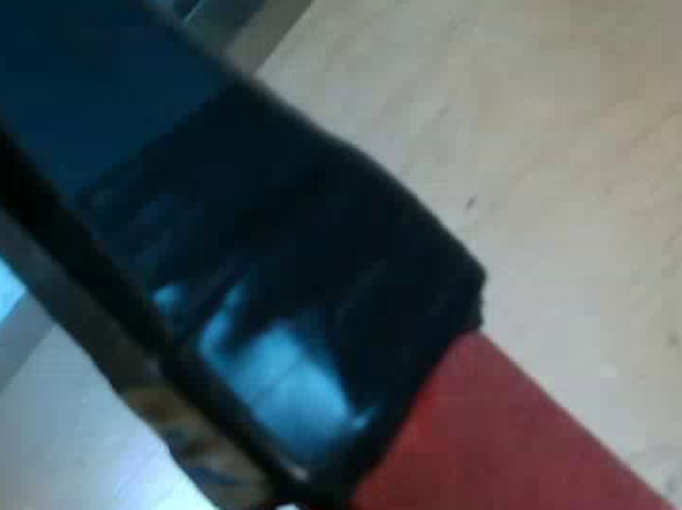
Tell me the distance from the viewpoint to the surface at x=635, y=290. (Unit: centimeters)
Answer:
33.9 cm
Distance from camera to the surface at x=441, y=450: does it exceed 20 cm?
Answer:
No
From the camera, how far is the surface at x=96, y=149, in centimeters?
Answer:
9.4 cm
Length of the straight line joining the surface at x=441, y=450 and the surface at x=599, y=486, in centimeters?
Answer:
1.5 cm
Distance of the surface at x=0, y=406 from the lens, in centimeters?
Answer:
27.2 cm
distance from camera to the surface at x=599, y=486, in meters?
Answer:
0.099 m
